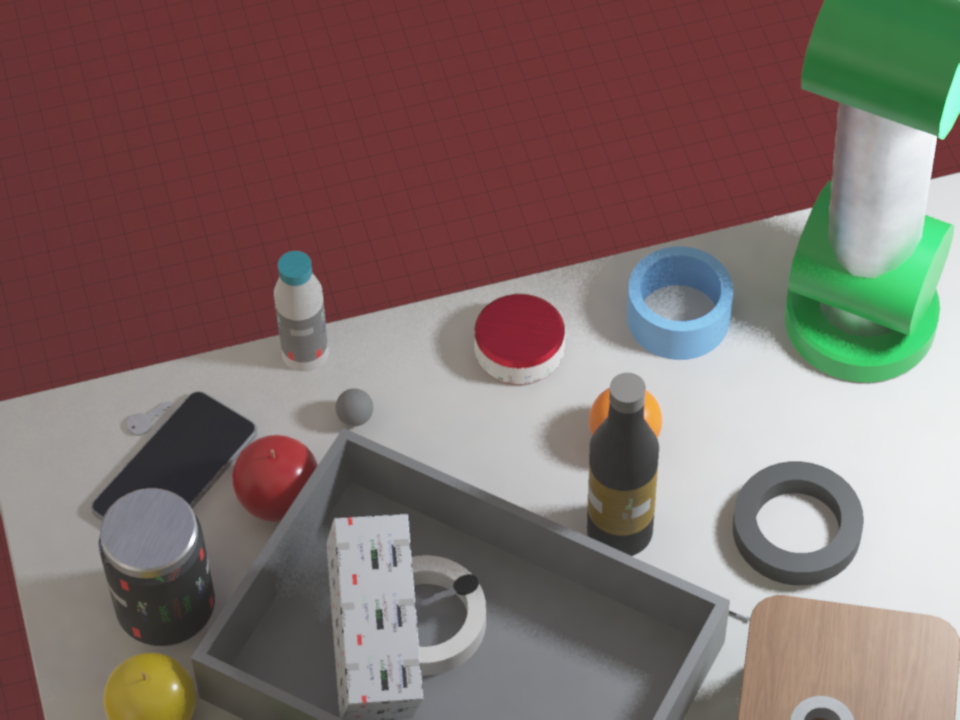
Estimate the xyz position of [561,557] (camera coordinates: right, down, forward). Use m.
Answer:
(0.072, 0.174, 2.360)

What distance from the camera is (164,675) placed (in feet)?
7.42

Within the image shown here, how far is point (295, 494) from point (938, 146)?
1.56 m

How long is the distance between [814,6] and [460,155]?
56.6 centimetres

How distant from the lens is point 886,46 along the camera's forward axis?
2.11m

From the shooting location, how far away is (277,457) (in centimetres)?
238.0

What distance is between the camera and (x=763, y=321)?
100.11 inches

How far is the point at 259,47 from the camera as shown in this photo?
148.73 inches

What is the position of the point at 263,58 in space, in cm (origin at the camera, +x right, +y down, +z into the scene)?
(-30.4, -42.3, 376.6)

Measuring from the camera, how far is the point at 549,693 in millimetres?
2323

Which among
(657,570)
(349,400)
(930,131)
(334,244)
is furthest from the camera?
(334,244)

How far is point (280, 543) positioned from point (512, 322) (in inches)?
12.96

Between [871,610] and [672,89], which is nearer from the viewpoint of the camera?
[871,610]

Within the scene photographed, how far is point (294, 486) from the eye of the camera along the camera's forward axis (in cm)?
237.6

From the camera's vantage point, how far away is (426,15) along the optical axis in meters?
3.81

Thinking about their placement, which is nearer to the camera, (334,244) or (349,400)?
(349,400)

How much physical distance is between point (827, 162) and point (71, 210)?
1.02m
